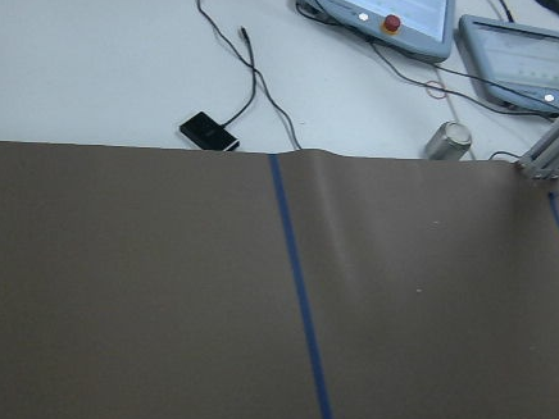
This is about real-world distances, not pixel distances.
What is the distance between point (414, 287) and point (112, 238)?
0.324m

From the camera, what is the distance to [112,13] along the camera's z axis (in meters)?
0.900

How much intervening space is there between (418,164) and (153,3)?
1.611 ft

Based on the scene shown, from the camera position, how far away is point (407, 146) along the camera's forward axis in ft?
3.089

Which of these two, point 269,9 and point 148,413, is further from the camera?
point 269,9

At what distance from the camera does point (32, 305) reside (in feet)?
1.701

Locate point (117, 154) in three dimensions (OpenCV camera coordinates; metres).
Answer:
(-0.169, -0.057, 0.632)

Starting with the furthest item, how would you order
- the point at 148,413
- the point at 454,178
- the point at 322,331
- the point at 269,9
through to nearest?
the point at 269,9 > the point at 454,178 > the point at 322,331 > the point at 148,413

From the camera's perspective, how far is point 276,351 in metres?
0.563

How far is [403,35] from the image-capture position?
42.25 inches

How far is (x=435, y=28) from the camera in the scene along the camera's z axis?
3.657 ft

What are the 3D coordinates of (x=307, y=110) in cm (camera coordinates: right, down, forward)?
(4.2, -15.1, 91.6)

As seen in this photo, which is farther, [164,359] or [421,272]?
[421,272]

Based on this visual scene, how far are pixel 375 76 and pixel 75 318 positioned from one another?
0.679 meters

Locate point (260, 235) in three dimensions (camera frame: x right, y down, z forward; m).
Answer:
(-0.019, 0.027, 0.631)

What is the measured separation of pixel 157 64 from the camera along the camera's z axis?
0.870 meters

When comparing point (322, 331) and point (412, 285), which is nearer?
point (322, 331)

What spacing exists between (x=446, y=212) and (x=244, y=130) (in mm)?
307

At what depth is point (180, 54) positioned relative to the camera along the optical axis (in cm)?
89.7

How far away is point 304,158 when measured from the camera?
0.709 metres

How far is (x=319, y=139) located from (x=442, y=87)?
30.7cm

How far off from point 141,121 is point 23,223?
27.8 cm

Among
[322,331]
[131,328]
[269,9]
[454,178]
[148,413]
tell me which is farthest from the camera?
[269,9]
